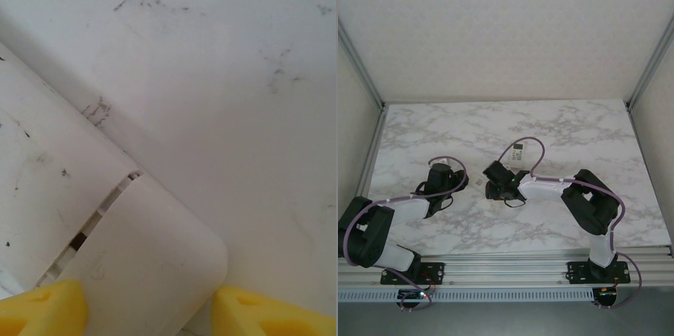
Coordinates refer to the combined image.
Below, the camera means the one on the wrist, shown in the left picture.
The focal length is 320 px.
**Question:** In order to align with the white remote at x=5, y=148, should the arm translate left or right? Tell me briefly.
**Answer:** Looks like left.

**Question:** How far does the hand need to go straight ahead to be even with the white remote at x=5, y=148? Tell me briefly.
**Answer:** 0.020 m more.

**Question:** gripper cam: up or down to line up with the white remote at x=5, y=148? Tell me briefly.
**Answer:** Direction: up.

